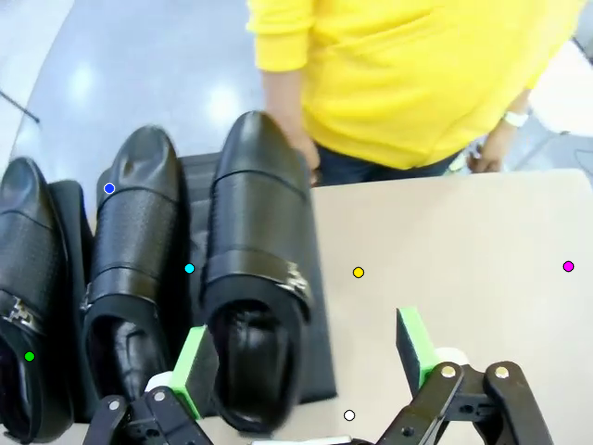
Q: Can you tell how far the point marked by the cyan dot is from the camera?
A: It's roughly 29.5cm from the lens.
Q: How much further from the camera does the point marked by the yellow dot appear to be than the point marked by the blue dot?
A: by 16.0cm
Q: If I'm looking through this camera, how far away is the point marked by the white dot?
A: That's 34.8cm.
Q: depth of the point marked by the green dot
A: Its depth is about 19.2cm.
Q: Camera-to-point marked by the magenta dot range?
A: 45.9cm, roughly.
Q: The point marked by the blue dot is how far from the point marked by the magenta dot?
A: Looks like 68.0cm.
